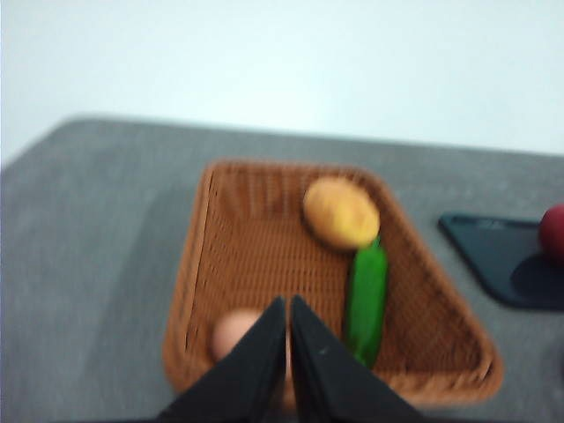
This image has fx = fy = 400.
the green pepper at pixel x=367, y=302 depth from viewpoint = 30.8 cm
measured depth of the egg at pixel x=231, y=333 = 25.5 cm
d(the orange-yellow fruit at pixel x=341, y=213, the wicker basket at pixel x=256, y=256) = 9.2 cm
